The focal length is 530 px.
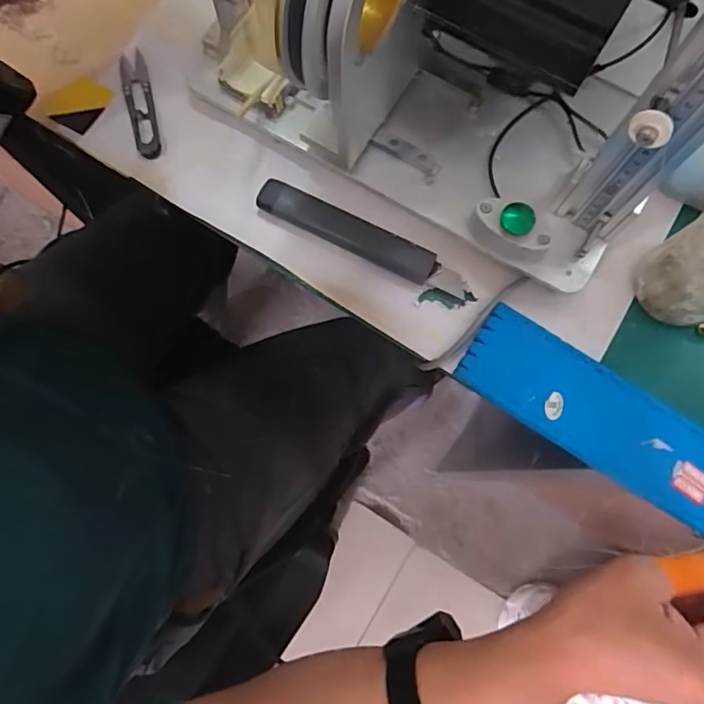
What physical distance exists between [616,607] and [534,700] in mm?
82

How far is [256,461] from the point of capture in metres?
0.552

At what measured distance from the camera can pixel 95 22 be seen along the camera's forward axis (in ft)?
1.518

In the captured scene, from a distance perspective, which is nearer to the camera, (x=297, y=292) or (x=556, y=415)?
(x=556, y=415)

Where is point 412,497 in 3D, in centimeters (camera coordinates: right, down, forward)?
(12.6, 30.2, 110.2)

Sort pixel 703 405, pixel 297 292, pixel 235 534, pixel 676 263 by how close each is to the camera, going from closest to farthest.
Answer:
pixel 676 263 → pixel 703 405 → pixel 235 534 → pixel 297 292

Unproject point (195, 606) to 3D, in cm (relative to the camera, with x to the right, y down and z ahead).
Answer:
(-14.8, 24.0, 50.1)

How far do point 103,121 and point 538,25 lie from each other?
33.5 cm

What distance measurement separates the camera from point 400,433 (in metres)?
1.138

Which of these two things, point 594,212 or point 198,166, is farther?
point 198,166

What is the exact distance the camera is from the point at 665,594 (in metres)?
0.308

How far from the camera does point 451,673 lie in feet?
1.129

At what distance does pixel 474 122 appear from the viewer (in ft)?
1.372

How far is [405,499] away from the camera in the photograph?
1.101m

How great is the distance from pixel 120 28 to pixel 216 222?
21.2 cm

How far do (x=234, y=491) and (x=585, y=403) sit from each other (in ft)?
1.124

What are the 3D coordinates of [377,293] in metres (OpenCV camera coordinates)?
(0.019, -0.044, 0.403)

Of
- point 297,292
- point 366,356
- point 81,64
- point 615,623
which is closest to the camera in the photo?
point 615,623

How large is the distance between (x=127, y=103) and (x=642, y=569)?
0.505 metres

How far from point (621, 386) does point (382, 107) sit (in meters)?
0.273

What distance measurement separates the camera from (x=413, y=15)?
37.4cm

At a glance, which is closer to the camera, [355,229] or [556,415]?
[556,415]

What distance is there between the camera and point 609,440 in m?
0.365
